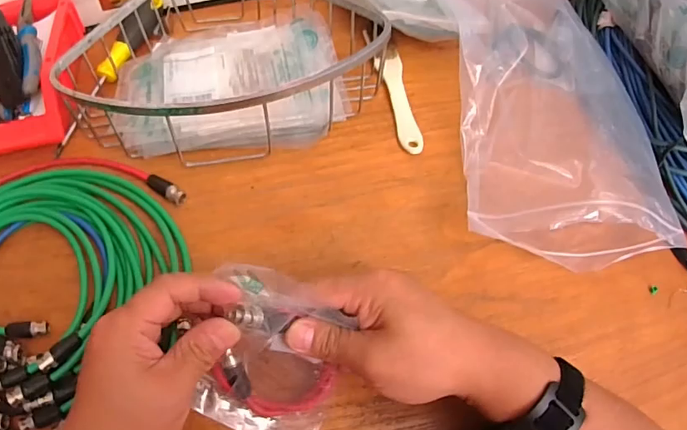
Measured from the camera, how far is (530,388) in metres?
0.277

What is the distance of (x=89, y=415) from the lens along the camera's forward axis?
0.793 feet

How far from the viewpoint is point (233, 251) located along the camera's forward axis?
394 mm

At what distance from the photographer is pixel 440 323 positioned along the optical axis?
0.288m

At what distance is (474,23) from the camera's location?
0.452 meters

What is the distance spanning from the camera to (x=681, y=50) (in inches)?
16.40

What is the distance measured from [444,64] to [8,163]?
0.460m

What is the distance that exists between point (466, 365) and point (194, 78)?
34.0 cm

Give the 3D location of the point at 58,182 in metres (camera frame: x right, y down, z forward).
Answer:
(-0.251, -0.030, 0.404)

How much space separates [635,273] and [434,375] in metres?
0.256

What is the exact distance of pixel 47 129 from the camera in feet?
1.320

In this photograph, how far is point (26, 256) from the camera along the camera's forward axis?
381 millimetres

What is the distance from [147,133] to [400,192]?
22.3cm

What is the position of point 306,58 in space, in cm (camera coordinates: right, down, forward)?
(-3.1, -14.6, 46.2)

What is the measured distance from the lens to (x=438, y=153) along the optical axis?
454 millimetres

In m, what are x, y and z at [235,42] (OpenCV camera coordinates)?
(-0.101, -0.171, 0.475)

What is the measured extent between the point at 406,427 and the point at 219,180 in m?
0.251
